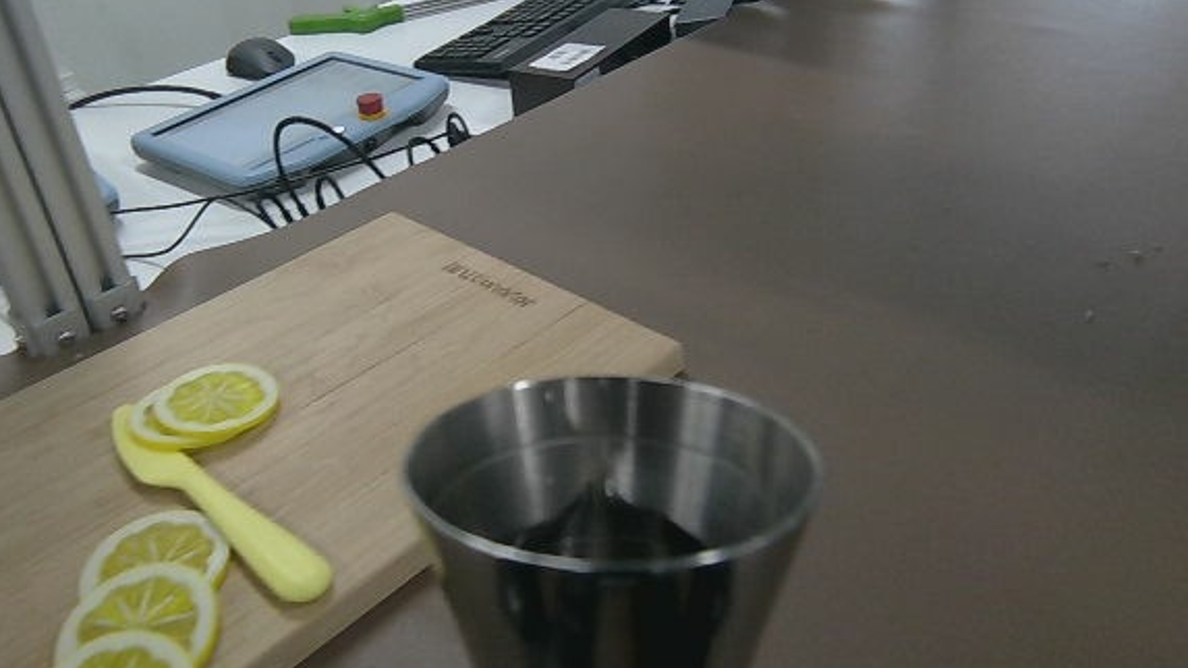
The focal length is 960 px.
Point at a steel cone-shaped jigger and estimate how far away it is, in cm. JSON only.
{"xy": [614, 521], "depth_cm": 14.0}
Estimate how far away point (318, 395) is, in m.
0.466
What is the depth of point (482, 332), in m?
0.501
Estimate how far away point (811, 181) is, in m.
0.655
